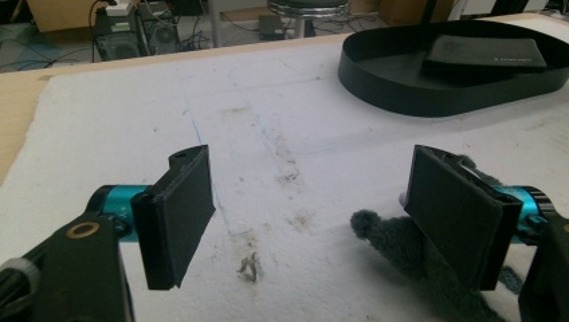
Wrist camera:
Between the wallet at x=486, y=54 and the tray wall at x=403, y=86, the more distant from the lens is the wallet.
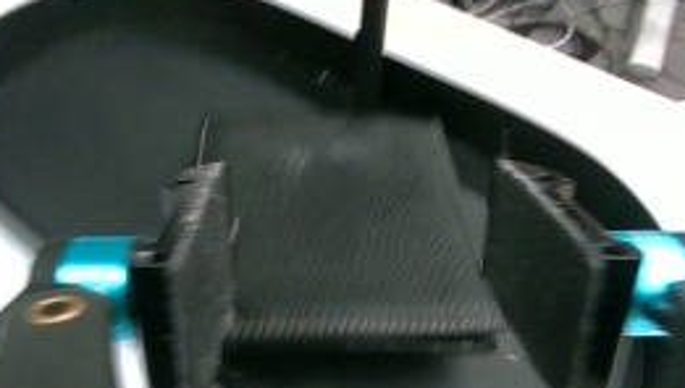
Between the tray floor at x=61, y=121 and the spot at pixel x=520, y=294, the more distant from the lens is the tray floor at x=61, y=121.
